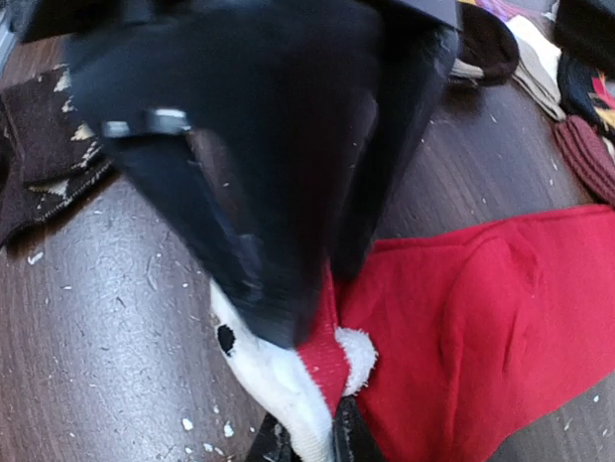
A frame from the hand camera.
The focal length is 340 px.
Tell me how far into the scene the surface at (201,316) sits, measured from the camera. Approx. 0.105 metres.
distance camera the surface at (433,381) Approx. 0.099 metres.
Depth reading at the surface at (28,216)? Approx. 0.099 metres.
From the surface at (433,381), how far is the surface at (28,216)? Approx. 0.160 metres.
Need depth of the surface at (131,294) from the camera. Approx. 0.104 metres.
Camera distance of the surface at (39,291)? Approx. 0.098 metres.
how far is the surface at (192,398) from the surface at (131,294) in real life Approx. 0.041 metres.
